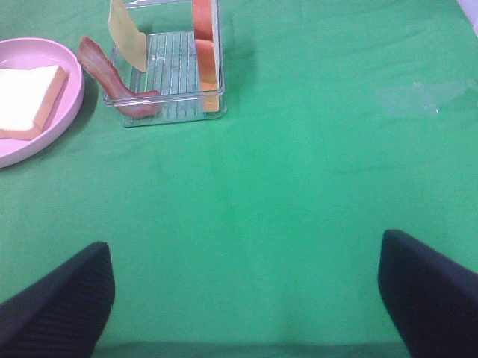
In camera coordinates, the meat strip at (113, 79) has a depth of forty-one centimetres.
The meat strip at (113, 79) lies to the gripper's left.
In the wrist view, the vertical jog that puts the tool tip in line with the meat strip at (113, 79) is two centimetres up.
